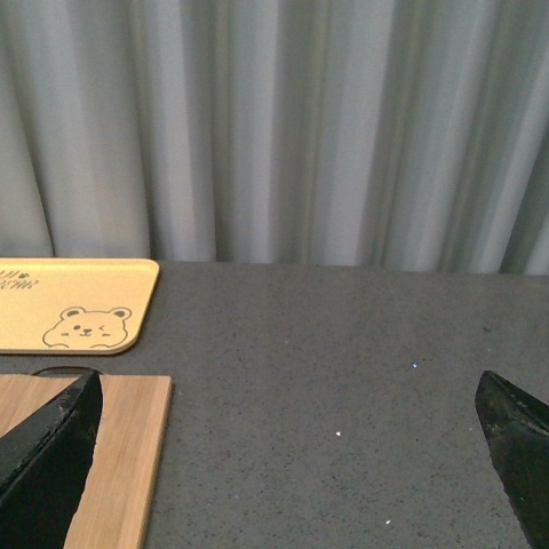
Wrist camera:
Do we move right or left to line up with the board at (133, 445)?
Hmm, left.

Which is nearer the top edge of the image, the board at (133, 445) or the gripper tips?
The gripper tips are nearer the top of the image than the board at (133, 445).

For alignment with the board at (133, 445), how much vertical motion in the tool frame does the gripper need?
It's 26.1 cm down.

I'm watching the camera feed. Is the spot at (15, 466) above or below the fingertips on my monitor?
The spot at (15, 466) appears below the fingertips in the 2D image.

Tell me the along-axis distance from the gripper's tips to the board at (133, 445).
20.1 cm from the fingertips.

